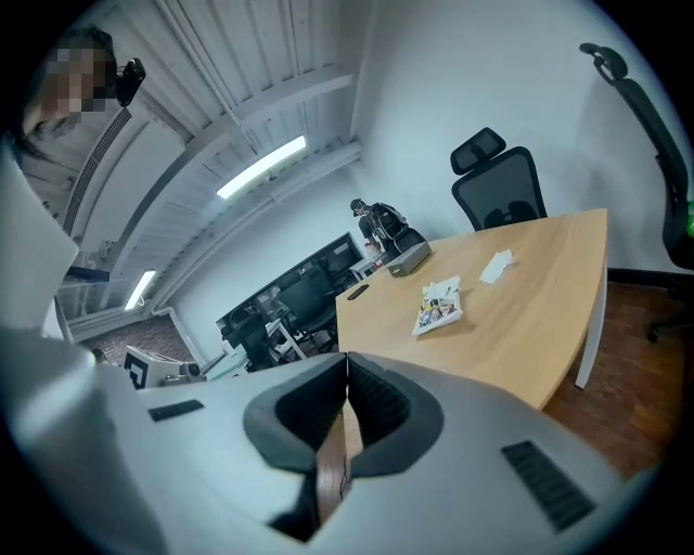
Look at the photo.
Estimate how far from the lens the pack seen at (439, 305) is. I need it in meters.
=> 0.32 m.
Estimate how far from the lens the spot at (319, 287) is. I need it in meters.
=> 2.38 m.
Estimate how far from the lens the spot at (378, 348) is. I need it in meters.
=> 0.37 m.
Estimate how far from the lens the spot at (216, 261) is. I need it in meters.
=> 2.90 m.
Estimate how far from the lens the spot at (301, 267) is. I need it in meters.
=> 3.13 m.
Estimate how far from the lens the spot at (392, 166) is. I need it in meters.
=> 2.07 m.
